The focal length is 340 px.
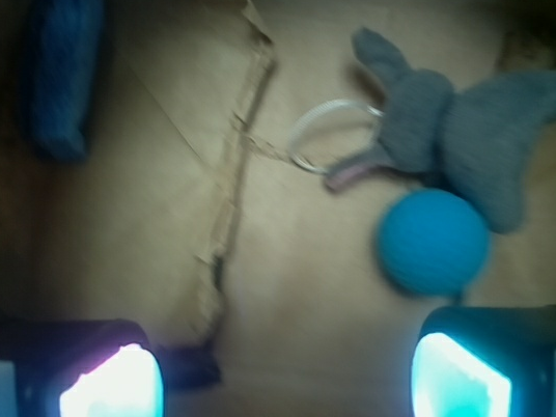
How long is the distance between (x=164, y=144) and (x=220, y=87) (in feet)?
0.116

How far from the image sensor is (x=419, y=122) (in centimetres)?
12.9

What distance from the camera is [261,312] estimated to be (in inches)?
5.81

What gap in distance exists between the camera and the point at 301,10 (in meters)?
0.155

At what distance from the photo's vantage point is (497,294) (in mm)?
144

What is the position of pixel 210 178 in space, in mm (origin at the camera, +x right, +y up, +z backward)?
(-30, 13, -151)

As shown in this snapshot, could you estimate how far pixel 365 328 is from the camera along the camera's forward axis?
148 mm

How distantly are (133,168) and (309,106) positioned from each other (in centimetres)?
8.3

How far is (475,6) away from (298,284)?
0.495ft

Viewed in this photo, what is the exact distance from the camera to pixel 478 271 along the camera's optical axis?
125 mm

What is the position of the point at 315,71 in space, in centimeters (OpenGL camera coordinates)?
(1.7, 6.2, -15.5)

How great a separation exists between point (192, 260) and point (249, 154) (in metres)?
0.053

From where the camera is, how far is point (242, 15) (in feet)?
0.504

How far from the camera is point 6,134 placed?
0.133 metres

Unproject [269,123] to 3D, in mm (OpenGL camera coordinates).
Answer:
(-4, 38, -153)

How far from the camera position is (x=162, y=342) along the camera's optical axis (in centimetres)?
14.6

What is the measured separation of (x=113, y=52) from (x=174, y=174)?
0.063m

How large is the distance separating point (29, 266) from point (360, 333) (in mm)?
151
